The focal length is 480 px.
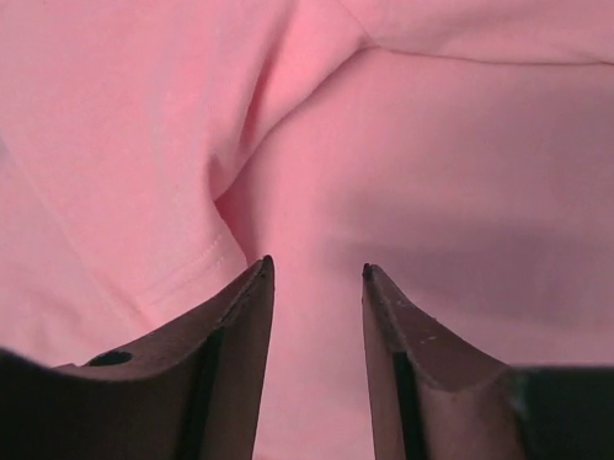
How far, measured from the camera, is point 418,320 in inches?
3.82

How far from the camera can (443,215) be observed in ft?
0.58

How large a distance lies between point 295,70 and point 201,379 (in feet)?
0.41

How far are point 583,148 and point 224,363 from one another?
13.8 centimetres

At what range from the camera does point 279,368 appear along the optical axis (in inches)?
8.37

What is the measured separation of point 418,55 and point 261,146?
2.63 inches

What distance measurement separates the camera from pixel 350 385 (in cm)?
20.7

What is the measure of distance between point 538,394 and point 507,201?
149mm

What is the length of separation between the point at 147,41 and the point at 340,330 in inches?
5.35

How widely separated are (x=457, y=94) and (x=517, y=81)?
20mm

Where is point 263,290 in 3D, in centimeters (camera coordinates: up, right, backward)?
(-1.6, -1.1, -13.1)

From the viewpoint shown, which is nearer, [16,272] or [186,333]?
[186,333]

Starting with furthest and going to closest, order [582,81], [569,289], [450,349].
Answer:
[569,289]
[582,81]
[450,349]

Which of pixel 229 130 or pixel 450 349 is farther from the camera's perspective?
pixel 229 130

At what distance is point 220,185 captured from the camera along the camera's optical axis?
194mm

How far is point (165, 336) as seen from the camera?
9.0cm

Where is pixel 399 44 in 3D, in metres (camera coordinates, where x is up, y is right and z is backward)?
(0.063, 0.031, -0.159)

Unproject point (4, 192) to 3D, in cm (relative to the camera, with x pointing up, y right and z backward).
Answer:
(1.7, -13.3, -21.9)

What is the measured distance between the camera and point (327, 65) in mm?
167

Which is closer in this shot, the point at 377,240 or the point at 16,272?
the point at 377,240

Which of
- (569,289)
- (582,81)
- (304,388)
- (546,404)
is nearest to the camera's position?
(546,404)

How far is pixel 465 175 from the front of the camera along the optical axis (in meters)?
0.17

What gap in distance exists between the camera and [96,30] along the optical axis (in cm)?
18.6
